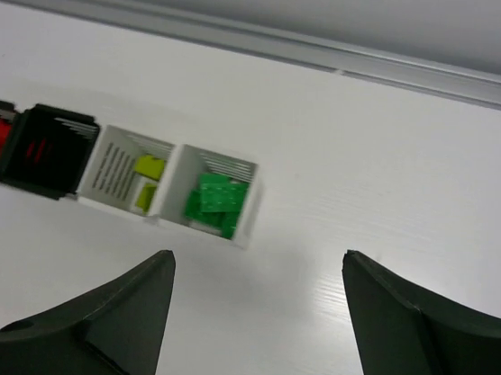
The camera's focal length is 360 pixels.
1. Is the white container at (110, 187)'s pixel x-coordinate less than half the image width?
Yes.
2. If the camera panned right, would the yellow-green lego at (150, 167)'s distance from the centre of the view grow?
Yes.
3. Which direction, right or left, would a camera pan that heads toward the white container at (110, 187)?
Left.
